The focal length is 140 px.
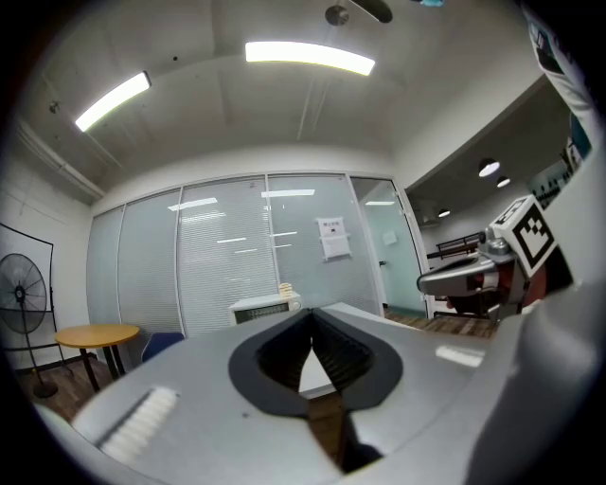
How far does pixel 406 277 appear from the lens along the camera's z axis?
1937 millimetres

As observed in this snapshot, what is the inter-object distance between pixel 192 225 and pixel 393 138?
3.31 meters

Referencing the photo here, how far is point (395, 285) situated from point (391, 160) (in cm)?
220.8

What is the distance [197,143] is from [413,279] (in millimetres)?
3838

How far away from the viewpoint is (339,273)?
1.48m

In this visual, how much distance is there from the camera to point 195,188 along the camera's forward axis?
1440mm

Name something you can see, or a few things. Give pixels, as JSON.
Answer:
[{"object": "white box", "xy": [266, 308]}]

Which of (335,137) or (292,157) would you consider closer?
(292,157)

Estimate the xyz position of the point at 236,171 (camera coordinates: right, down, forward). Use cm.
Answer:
(-84.2, -85.6, 156.7)

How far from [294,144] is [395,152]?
173.7 centimetres

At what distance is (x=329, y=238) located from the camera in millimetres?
1550

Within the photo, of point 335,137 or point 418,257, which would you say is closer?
point 418,257

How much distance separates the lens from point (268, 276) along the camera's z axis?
53.42 inches

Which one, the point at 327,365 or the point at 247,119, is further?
the point at 247,119

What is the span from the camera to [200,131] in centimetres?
164.2

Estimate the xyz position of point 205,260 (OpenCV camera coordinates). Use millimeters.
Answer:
(-1001, 204, 1278)

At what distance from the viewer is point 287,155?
68.63 inches

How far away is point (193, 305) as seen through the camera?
1.14 meters
